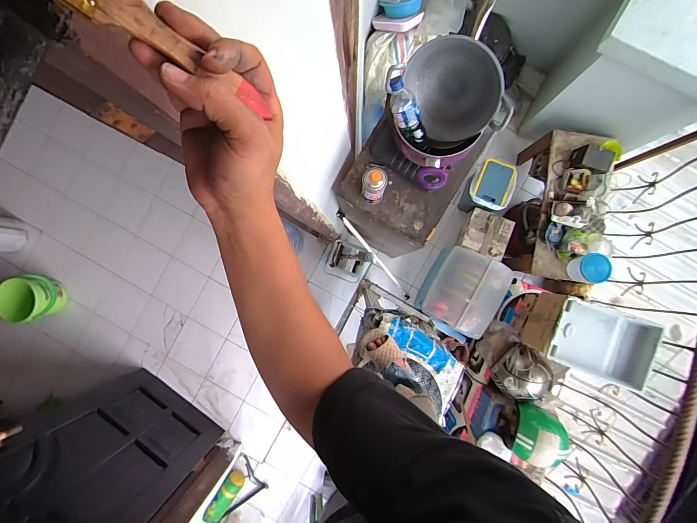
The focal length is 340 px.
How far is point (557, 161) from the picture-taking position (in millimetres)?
1807

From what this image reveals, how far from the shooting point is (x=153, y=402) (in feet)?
6.597

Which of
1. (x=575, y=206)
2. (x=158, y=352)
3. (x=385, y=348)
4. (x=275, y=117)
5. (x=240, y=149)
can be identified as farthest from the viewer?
(x=158, y=352)

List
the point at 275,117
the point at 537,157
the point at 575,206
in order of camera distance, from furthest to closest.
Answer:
the point at 537,157, the point at 575,206, the point at 275,117

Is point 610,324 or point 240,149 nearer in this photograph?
point 240,149

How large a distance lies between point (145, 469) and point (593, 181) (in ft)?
8.999

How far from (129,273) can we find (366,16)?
6.938 feet

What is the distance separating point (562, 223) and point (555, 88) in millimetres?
715

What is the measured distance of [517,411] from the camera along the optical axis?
1.790 m

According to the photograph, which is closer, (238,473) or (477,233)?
(477,233)

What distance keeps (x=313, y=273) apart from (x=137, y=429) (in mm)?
1270

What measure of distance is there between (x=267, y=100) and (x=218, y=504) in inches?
106.96

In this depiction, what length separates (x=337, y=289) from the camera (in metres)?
2.244

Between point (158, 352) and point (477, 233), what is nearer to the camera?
point (477, 233)

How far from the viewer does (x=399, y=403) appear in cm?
32.8

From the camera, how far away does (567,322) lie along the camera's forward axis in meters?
1.562

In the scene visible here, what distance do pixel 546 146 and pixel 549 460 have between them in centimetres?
165.1

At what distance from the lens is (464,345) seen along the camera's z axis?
2.083m

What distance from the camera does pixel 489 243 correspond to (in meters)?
1.936

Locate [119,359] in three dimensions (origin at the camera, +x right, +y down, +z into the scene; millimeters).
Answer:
(-1553, 661, 2293)

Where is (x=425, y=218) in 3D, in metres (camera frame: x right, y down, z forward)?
(0.245, -0.136, 1.067)

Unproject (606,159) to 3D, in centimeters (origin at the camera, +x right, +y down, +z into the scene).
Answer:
(134.4, -52.9, 175.7)

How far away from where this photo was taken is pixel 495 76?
0.799 meters
